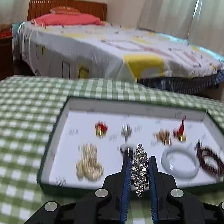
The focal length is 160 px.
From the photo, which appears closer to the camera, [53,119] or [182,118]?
[53,119]

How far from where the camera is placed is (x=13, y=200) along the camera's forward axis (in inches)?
6.57

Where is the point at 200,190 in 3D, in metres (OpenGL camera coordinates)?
(0.123, -0.113, -0.190)

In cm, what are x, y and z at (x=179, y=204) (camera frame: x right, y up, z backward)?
(3.0, -4.4, -6.3)

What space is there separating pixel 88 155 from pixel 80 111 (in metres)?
0.139

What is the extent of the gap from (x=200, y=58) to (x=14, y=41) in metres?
2.212

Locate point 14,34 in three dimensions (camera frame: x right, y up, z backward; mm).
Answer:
(-1353, 1032, -1742)

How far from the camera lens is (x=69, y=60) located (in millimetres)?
799

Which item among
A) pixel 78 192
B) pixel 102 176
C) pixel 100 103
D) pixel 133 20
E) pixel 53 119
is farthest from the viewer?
pixel 133 20

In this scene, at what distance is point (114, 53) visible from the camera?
0.574 meters

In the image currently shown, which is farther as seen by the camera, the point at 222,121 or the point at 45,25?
the point at 45,25

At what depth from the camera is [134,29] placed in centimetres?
216.9

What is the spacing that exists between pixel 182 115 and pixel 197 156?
0.416 ft

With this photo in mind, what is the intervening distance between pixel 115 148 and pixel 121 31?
1.530 meters

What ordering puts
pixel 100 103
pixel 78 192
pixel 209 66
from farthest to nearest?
pixel 209 66 > pixel 100 103 > pixel 78 192

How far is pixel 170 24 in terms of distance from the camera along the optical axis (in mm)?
1689

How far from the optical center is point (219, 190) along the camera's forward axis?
7.90 inches

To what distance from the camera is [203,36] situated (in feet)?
4.739

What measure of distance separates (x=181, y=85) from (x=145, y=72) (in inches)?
14.33

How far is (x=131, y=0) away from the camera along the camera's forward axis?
83.73 inches

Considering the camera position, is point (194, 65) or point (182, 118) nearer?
point (182, 118)

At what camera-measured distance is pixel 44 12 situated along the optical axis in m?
1.906

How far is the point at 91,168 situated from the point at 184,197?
0.170 meters
